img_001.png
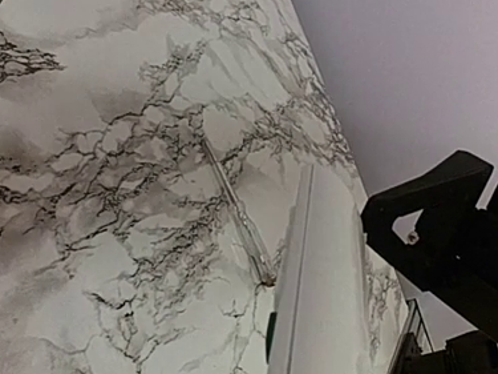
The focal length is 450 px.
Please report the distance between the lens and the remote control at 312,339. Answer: 78 mm
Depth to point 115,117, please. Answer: 281 mm
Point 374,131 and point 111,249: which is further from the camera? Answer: point 374,131
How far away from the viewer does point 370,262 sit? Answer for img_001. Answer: 626 mm
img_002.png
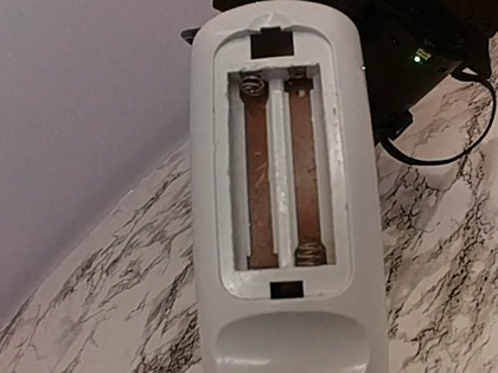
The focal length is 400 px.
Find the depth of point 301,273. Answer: 81 mm
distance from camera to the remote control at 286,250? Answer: 84 mm
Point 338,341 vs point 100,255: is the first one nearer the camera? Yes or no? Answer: yes
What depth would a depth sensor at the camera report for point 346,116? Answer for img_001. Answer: 774 mm
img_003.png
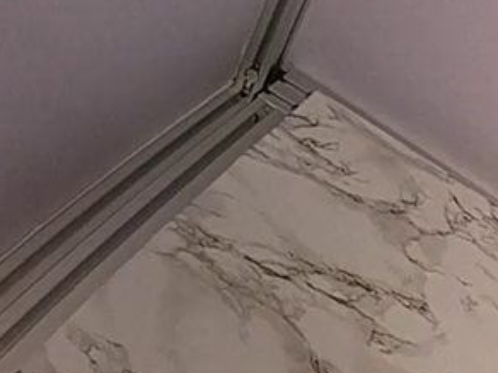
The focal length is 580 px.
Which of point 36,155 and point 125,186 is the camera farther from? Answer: point 125,186
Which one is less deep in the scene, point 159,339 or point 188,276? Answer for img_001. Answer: point 159,339
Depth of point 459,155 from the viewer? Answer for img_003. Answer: 496 mm
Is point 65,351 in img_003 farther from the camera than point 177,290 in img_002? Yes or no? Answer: no
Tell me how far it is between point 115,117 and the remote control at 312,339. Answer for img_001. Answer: 237 mm
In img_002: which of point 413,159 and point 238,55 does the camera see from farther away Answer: point 413,159
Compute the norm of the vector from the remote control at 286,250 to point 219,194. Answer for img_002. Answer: 19 mm
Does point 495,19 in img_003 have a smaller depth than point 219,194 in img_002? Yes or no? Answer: no
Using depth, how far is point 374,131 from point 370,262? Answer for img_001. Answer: 248 mm
